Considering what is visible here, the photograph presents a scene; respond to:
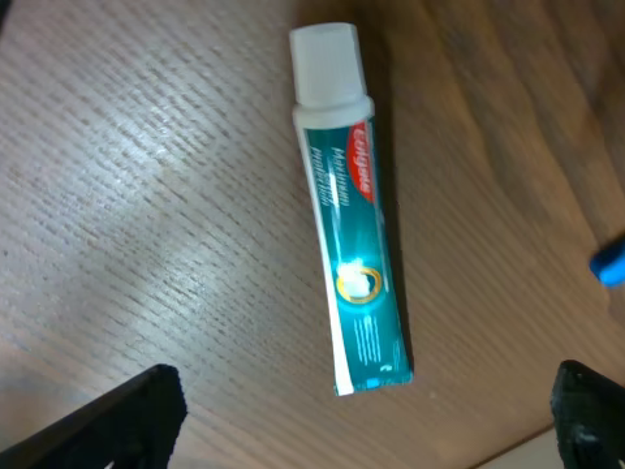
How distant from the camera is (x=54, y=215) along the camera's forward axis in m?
0.150

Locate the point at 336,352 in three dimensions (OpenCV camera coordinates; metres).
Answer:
(0.010, 0.046, 0.164)

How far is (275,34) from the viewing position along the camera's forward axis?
0.392 feet

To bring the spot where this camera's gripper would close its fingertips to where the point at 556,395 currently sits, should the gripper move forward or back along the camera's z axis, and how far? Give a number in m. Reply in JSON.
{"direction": "back", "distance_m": 0.018}

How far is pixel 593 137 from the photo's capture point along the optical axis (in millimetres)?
129

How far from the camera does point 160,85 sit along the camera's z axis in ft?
0.419

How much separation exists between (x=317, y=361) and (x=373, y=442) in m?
0.062

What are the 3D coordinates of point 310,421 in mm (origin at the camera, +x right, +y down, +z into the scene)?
(-1, 88, 199)

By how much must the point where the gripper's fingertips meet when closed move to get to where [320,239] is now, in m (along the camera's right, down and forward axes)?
(-0.006, -0.033, 0.039)

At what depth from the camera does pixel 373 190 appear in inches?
4.77

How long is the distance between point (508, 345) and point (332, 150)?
4.83 inches

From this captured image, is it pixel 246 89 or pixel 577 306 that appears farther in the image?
pixel 577 306

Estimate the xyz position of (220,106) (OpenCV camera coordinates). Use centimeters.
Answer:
(-2.7, -3.8, 13.0)

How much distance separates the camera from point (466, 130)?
130 millimetres

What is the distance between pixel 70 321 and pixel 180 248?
0.057 meters

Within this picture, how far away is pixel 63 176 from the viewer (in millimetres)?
143

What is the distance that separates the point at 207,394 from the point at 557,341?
15.5cm

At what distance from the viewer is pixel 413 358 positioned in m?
0.179

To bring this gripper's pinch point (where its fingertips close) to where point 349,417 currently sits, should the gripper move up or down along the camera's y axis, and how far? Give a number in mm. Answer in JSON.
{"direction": "down", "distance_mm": 52}

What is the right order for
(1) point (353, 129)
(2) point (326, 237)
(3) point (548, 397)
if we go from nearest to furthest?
(3) point (548, 397), (1) point (353, 129), (2) point (326, 237)

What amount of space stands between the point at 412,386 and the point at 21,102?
176 millimetres

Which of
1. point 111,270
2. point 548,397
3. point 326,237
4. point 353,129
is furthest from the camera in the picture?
point 111,270

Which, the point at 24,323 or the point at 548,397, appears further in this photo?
the point at 24,323

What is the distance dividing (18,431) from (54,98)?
160mm

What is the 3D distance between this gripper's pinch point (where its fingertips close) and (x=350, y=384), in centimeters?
8.4

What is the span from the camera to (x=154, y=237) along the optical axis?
0.153 meters

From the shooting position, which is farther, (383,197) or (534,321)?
(534,321)
